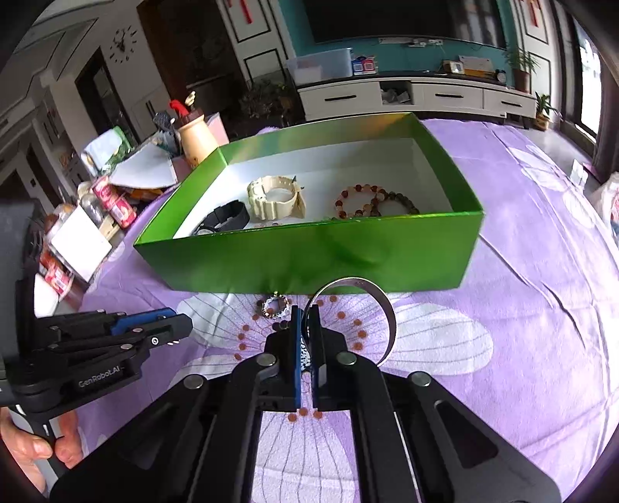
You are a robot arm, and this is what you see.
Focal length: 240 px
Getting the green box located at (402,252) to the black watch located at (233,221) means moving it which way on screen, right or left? left
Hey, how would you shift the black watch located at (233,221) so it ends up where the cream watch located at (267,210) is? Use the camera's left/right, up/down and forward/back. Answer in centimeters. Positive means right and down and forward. (3.7, -1.1, 0.3)
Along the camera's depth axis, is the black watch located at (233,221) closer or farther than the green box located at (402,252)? farther
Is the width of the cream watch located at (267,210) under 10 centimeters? Yep.
